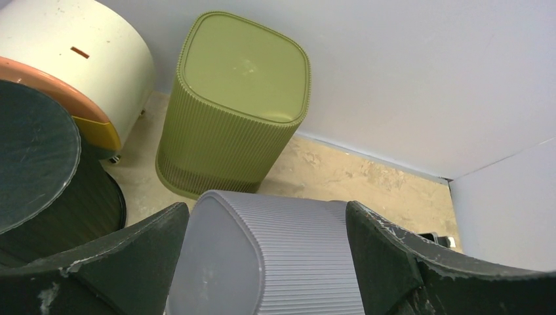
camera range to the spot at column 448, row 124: 73 centimetres
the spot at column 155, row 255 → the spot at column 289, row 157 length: 66 centimetres
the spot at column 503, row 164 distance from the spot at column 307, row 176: 61 centimetres
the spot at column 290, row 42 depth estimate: 49 centimetres
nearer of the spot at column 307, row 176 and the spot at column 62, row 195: the spot at column 62, row 195
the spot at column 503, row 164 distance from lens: 85 centimetres
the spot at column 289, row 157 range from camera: 76 centimetres
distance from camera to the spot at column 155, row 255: 10 centimetres
